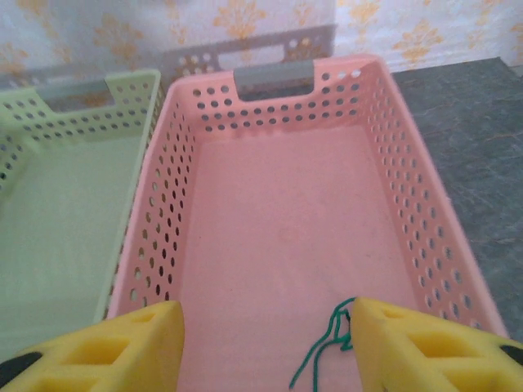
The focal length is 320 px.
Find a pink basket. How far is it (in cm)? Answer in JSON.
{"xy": [286, 207], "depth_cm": 30.9}
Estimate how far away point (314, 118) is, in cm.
35.7
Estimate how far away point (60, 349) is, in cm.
6.6
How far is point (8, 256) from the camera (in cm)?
31.5
